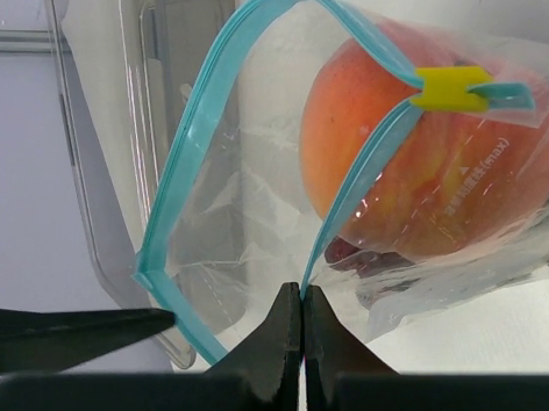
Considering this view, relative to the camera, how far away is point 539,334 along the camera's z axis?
246 millimetres

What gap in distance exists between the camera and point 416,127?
0.110 metres

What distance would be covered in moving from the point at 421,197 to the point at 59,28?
2.864 feet

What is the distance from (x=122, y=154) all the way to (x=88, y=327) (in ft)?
1.816

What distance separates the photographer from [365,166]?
112mm

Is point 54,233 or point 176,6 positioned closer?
point 176,6

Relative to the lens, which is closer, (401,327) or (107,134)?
(401,327)

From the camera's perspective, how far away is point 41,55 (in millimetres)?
844

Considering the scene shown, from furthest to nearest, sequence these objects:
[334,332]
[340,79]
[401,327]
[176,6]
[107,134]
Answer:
[107,134], [176,6], [401,327], [340,79], [334,332]

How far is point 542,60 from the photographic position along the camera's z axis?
0.214 metres

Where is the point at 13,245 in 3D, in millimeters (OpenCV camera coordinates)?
(-407, 64, 735)

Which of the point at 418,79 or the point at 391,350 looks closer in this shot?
the point at 418,79

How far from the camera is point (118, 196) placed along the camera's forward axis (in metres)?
0.807

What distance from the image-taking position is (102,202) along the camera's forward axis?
82.3 cm

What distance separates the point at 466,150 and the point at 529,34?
15.5 centimetres

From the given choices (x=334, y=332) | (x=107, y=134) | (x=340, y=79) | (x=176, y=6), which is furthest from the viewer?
(x=107, y=134)

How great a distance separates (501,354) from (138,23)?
0.536 meters

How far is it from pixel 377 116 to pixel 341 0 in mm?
236

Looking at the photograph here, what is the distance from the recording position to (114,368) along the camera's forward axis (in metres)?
0.752

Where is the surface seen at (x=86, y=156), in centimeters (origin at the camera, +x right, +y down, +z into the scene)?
(-32.9, -8.6, 83.2)

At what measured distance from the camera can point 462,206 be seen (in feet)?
0.386

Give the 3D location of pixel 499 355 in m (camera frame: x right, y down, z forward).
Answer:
(0.140, 0.094, 0.268)

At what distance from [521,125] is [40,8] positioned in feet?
2.770
